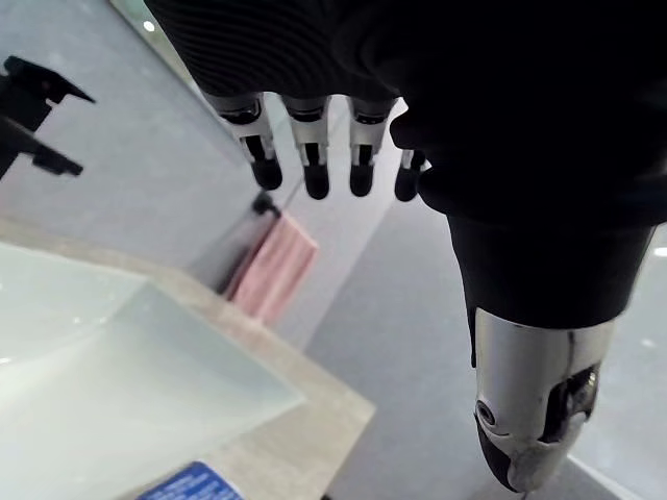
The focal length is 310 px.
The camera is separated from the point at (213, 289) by 730 mm.
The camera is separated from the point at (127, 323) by 410 mm.
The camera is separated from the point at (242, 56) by 60 mm.
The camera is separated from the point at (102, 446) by 285 mm.
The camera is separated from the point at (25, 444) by 258 mm.
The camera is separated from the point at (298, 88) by 70 mm.
